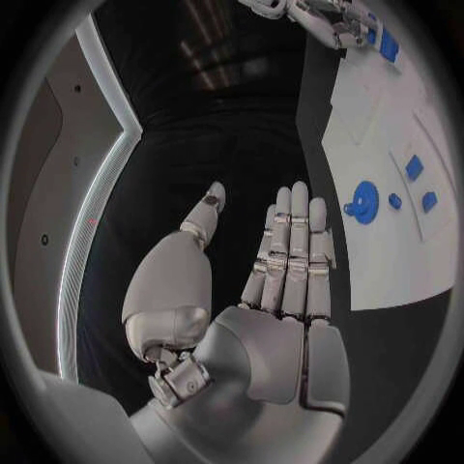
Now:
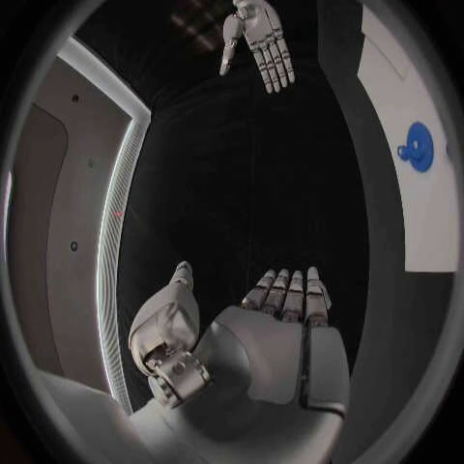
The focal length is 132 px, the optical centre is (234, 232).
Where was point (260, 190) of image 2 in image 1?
[230, 232]
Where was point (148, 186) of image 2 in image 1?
[126, 203]
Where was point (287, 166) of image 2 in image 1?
[257, 213]
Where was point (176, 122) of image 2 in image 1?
[163, 148]
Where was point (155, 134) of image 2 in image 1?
[141, 154]
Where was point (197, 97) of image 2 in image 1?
[187, 130]
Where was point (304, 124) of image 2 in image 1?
[277, 175]
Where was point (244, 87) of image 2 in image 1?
[229, 132]
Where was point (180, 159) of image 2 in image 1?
[160, 185]
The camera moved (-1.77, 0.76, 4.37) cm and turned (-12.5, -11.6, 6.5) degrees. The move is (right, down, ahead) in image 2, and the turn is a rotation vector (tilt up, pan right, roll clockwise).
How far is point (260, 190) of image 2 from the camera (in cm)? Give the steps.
Same point in image 1: (230, 232)
Lens distortion: too large to triangulate
Estimated depth ≈ 61.0 cm
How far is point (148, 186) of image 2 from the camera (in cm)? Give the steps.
Same point in image 1: (126, 203)
Lens distortion: too large to triangulate
Estimated depth ≈ 96.9 cm
